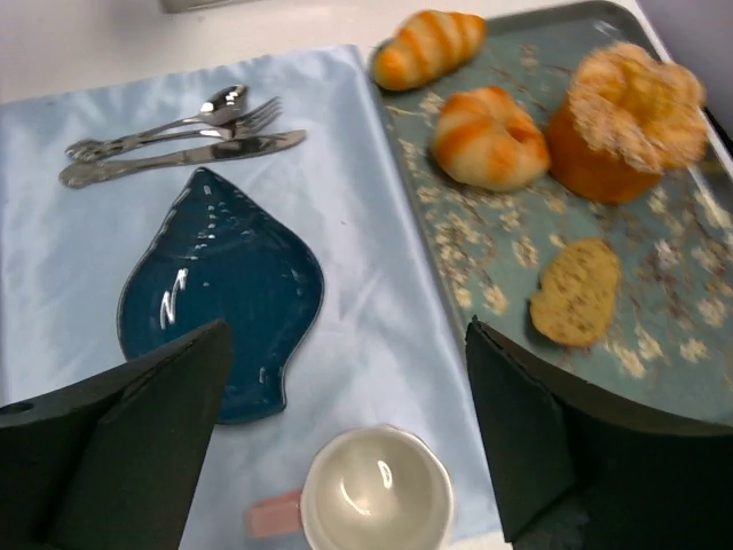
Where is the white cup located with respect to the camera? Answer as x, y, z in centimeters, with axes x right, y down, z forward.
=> [0.8, 15.7, 33.4]
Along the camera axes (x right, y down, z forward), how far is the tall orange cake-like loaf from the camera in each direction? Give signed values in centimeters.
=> [21.6, -14.0, 37.2]
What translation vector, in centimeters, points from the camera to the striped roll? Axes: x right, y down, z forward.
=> [5.7, -22.1, 42.2]
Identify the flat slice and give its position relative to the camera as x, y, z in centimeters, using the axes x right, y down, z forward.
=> [17.2, 0.9, 36.8]
